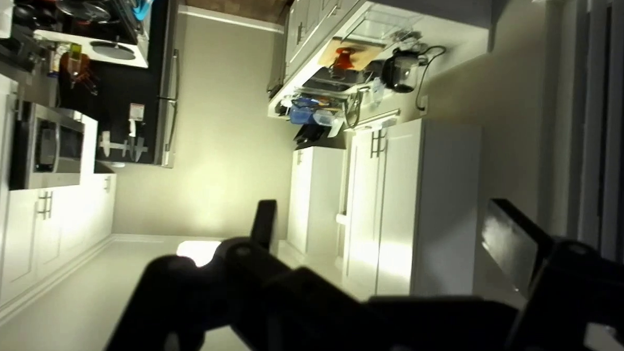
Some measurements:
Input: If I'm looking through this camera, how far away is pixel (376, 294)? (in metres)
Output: 2.262 metres from the camera.
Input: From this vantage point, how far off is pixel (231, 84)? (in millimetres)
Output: Roughly 4366 millimetres.
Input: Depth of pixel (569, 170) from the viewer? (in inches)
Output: Approximately 62.2 inches.
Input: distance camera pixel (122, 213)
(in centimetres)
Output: The depth is 382.5 centimetres.
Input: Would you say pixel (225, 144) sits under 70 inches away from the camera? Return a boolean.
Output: false
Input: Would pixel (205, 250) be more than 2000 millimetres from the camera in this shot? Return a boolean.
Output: true
